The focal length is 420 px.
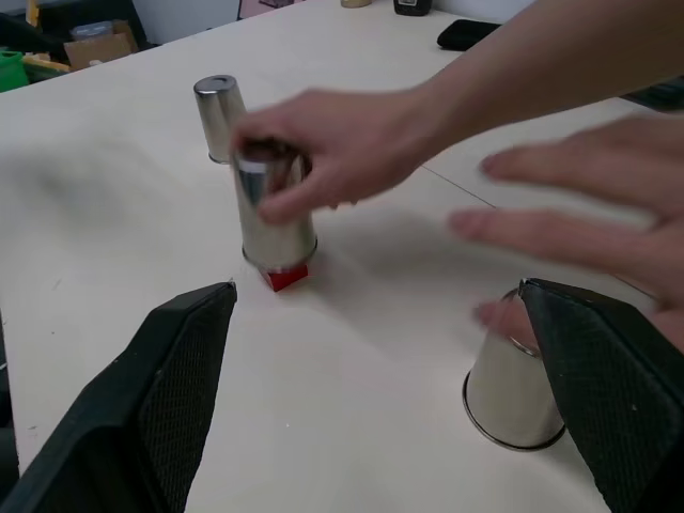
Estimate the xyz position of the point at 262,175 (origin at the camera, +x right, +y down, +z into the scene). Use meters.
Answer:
(-0.046, -0.051, 0.265)

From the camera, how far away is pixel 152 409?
6.0 centimetres

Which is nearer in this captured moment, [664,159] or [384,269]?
[664,159]

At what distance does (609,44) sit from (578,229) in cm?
9.5

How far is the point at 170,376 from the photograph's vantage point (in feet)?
0.215

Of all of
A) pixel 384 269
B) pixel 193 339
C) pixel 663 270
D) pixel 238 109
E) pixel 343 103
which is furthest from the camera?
pixel 238 109

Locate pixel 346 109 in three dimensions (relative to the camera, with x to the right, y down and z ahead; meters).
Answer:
(0.006, -0.083, 0.239)

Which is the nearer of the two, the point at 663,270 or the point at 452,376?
the point at 663,270

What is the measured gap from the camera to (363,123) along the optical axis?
0.233 m

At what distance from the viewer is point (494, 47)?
0.674 ft

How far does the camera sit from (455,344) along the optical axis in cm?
27.3

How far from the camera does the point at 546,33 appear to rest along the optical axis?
19.2 centimetres

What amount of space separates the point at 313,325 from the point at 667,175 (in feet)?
0.693

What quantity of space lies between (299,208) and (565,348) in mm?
190

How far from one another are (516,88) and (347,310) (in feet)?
0.568

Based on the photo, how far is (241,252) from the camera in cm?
34.9

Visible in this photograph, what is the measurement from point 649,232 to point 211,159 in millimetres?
414

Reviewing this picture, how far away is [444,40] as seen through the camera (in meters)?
0.633

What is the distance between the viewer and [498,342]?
0.638ft

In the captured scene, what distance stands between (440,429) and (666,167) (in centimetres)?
16.7

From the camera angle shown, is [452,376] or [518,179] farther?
[452,376]

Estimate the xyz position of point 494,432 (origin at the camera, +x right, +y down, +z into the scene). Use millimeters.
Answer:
(85, 95, 225)

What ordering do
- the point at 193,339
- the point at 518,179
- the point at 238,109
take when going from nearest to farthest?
the point at 193,339 → the point at 518,179 → the point at 238,109
